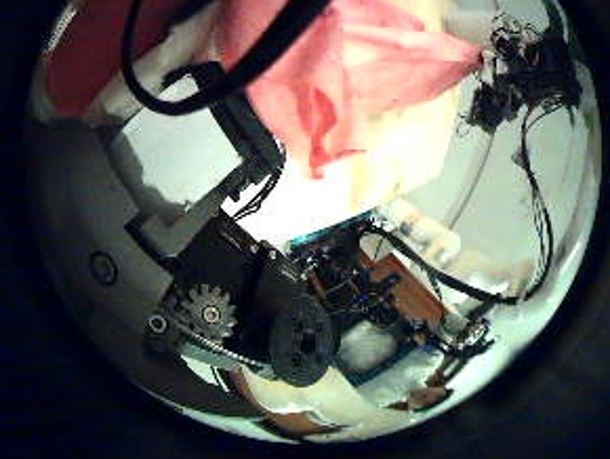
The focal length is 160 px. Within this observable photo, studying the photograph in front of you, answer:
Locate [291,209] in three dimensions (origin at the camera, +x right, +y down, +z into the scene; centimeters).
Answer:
(-2.9, -4.2, 34.9)

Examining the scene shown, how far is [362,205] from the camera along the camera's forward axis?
44.9 cm

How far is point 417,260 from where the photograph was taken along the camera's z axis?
48.8 cm

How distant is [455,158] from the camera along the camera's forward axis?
29.93 inches

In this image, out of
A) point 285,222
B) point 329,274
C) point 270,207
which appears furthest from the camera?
point 329,274

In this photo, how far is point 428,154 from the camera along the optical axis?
437 mm

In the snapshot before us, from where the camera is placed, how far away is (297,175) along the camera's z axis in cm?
29.0

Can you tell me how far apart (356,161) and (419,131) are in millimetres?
253

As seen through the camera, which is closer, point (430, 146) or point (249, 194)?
point (249, 194)

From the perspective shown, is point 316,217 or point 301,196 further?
point 316,217

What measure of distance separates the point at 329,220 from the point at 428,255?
31.1 centimetres

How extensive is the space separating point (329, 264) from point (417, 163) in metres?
0.627

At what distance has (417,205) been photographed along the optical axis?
1.270m

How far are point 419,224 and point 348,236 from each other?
0.868 feet

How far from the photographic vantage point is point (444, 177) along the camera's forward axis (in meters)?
0.909

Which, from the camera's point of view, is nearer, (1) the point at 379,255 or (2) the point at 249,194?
(2) the point at 249,194

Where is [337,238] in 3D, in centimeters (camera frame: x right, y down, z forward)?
(11.8, 3.8, 61.3)

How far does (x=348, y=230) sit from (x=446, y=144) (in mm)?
564

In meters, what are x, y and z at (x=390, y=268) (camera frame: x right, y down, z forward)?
(0.850, 0.468, 1.629)

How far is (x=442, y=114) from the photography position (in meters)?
0.330

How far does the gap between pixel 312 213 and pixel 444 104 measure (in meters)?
0.577

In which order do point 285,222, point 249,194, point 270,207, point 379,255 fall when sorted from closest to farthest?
1. point 249,194
2. point 270,207
3. point 285,222
4. point 379,255

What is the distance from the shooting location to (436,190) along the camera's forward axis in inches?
40.48
